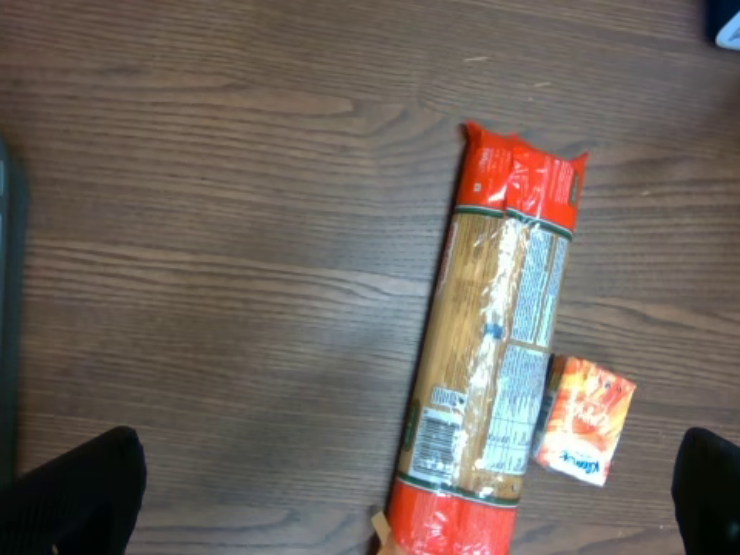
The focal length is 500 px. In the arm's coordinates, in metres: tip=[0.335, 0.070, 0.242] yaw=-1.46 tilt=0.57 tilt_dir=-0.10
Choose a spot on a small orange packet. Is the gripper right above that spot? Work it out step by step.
Small orange packet: pixel (589, 393)
Going straight down, the gripper lands at: (351, 365)
Error right in the picture ≈ 0.157 m
Error up in the picture ≈ -0.016 m
Picture right, in the arm's axes = (cos(yaw), sin(yaw)) = (cos(-1.46), sin(-1.46)) = (0.111, -0.994)
Picture up, in the arm's axes = (-sin(yaw), cos(yaw)) = (0.994, 0.111)
Move = error right × picture right + error up × picture up = 0.157 × (0.111, -0.994) + (-0.016) × (0.994, 0.111) = (0.002, -0.158) m
Goal = tip + move = (0.335, 0.070) + (0.002, -0.158) = (0.337, -0.088) m
Length of the move = √(0.002² + (-0.158)²) = 0.158 m
Lined up (within 0.02 m)? 0.158 ≥ 0.02, so no
